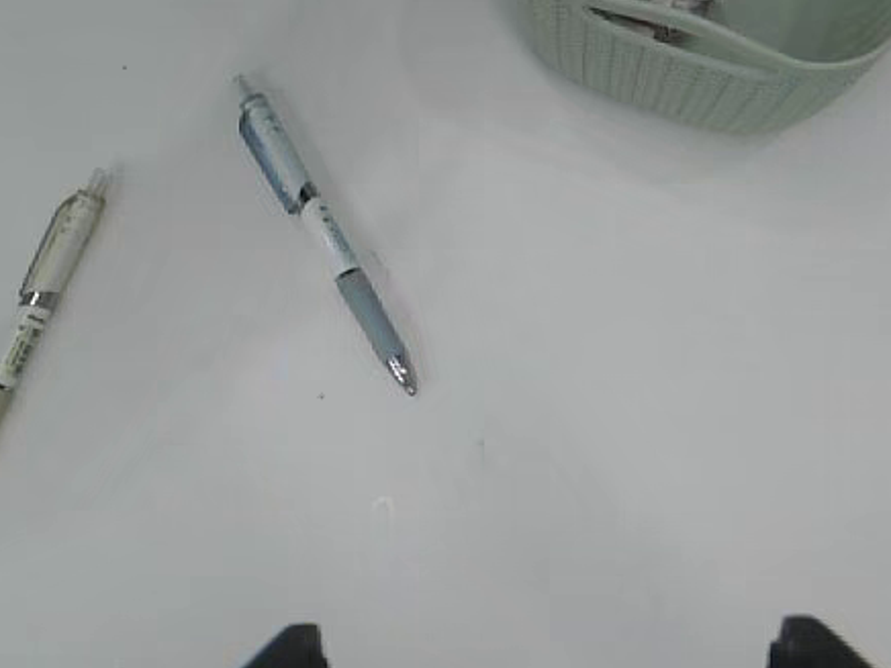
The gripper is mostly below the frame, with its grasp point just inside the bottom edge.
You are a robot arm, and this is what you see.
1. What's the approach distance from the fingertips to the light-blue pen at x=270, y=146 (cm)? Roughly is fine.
approximately 33 centimetres
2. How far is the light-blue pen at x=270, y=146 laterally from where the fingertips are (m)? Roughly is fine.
0.11 metres to the left
